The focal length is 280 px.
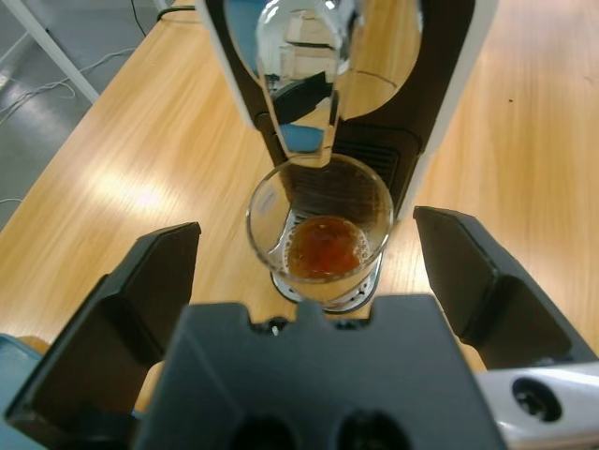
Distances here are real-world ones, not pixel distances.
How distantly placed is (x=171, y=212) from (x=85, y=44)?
248.3cm

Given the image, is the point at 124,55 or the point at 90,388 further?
the point at 124,55

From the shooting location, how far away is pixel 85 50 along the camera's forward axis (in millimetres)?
1829

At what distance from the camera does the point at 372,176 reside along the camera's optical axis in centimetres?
13.8

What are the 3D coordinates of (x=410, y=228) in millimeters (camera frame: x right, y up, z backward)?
(91, 13, -241)

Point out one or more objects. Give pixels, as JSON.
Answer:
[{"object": "clear glass", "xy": [318, 230]}]

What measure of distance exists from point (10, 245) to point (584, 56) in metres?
0.662

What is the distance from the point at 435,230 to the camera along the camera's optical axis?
0.104 meters

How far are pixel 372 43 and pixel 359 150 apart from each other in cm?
6.1

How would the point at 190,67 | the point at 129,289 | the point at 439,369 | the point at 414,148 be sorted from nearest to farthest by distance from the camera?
the point at 439,369 < the point at 129,289 < the point at 414,148 < the point at 190,67

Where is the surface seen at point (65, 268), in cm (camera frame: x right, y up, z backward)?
(-23.7, -2.5, -27.2)

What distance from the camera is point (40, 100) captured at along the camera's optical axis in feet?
5.486

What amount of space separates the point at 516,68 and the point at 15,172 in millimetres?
2145

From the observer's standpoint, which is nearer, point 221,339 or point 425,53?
point 221,339

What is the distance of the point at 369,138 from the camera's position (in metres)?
0.134

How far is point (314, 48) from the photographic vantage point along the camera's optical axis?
0.256 ft

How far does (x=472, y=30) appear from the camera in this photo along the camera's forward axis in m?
0.083

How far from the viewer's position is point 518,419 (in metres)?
0.043
